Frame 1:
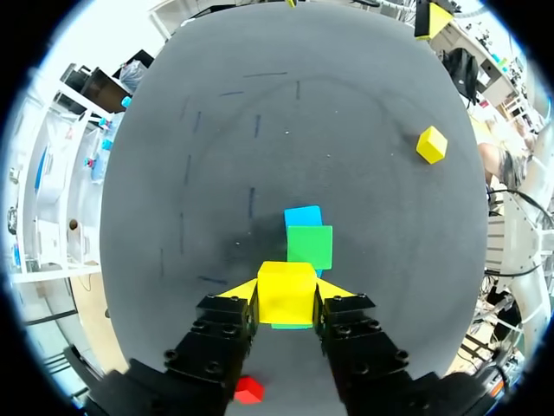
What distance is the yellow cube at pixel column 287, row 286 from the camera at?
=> 9.1 cm.
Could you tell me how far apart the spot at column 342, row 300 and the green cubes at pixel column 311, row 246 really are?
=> 5.1 cm.
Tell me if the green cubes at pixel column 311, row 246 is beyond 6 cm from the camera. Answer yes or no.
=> Yes.
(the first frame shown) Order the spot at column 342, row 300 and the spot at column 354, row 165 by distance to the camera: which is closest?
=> The spot at column 342, row 300.
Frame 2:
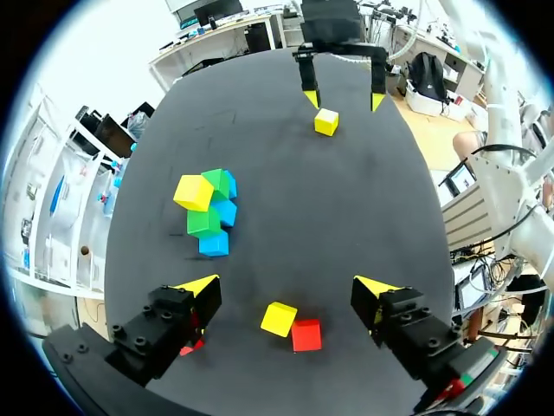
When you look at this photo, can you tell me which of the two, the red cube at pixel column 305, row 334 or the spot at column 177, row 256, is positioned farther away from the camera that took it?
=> The spot at column 177, row 256.
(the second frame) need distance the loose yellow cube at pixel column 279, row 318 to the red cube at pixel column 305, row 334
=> 3.3 cm.
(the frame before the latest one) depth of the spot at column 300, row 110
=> 19.1 cm.
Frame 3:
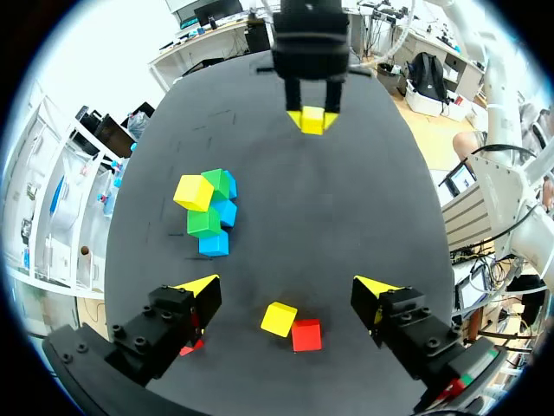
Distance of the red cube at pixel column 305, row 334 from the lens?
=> 15.9 cm.
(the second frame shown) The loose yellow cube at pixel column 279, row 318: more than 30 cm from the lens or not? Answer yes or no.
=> No.
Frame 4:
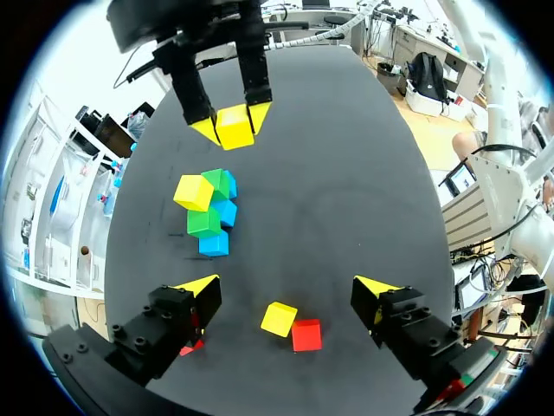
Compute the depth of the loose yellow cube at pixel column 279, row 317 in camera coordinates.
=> 16.9 cm.
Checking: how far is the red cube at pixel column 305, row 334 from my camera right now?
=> 15.9 cm.
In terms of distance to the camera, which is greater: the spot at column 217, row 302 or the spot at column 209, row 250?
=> The spot at column 209, row 250.
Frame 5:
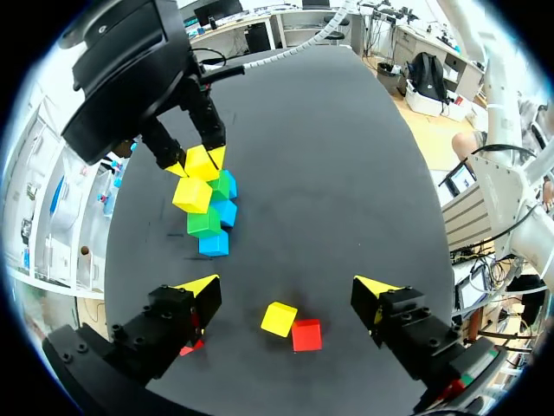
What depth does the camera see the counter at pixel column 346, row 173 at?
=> 24.8 cm.
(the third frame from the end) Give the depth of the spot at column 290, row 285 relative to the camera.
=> 20.8 cm.
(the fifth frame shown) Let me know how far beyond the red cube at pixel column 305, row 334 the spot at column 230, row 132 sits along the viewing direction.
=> 15.2 cm.
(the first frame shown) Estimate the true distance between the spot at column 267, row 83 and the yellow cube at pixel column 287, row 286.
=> 23.7 cm.
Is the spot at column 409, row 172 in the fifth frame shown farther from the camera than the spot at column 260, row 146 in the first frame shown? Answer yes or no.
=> Yes.
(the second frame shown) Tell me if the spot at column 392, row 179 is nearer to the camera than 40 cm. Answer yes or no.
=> Yes.
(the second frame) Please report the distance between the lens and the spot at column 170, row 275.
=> 23.1 cm.
